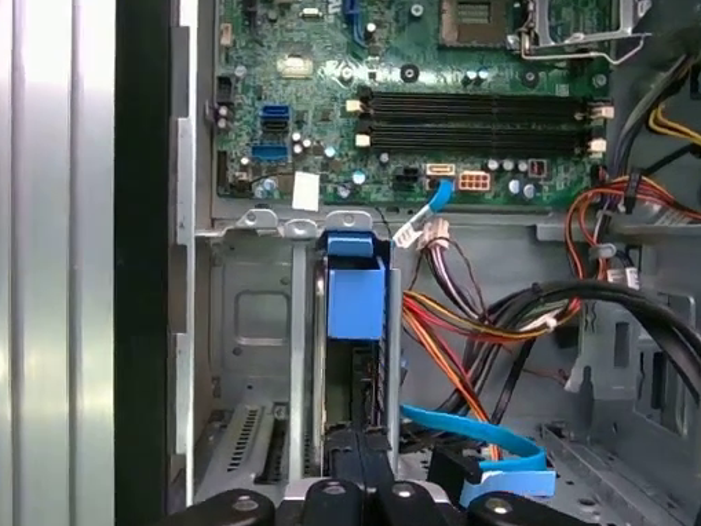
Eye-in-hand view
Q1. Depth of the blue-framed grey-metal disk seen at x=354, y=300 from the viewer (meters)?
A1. Looks like 0.205 meters.

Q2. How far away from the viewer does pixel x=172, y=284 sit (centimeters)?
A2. Maybe 18.7 centimeters.

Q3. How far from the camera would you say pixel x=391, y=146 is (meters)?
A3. Somewhere near 0.335 meters.

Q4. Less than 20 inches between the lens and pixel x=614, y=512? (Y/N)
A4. Y.

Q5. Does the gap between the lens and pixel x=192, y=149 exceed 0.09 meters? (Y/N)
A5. Y.

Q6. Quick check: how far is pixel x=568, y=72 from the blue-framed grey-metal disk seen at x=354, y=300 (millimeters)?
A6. About 235 millimeters, straight-line.

